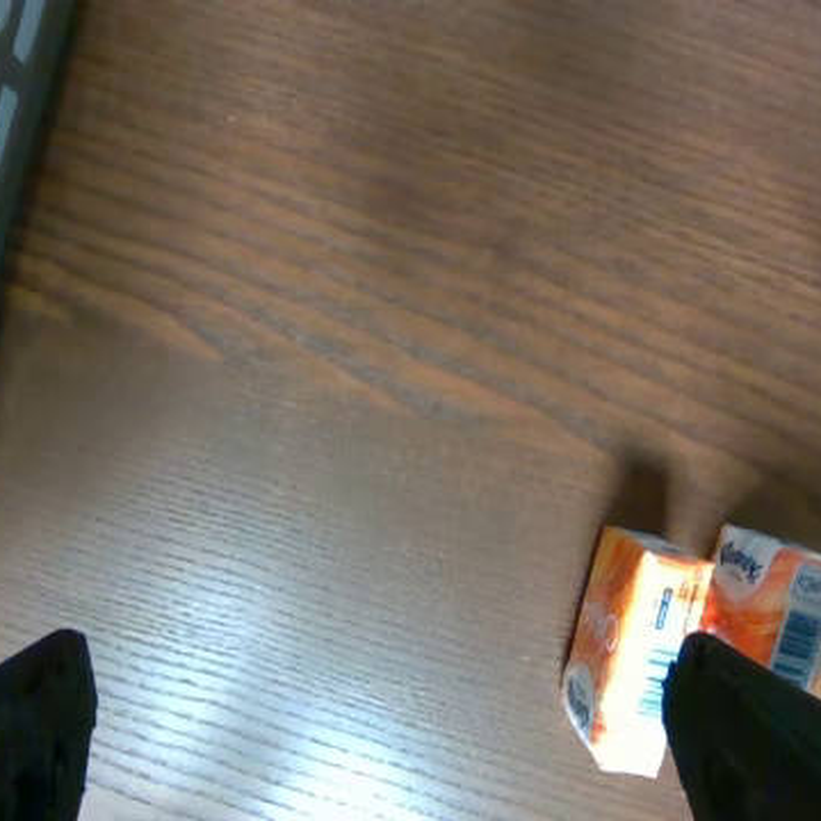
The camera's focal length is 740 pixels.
Is the small orange box @ (646,594) left or right of the gripper, and by how much? Reply in plain English. I need to move sideways to line up with the small orange box @ (646,594), and the move is 9.0 centimeters to the right.
to reach the barcode @ (797,628) do the jaws go right? Return a boolean. True
How far ahead of the fingertips, along the gripper's axis, is the small orange box @ (646,594)? Reply in plain English. The gripper's remaining advance to be level with the small orange box @ (646,594) is 12.2 centimeters.
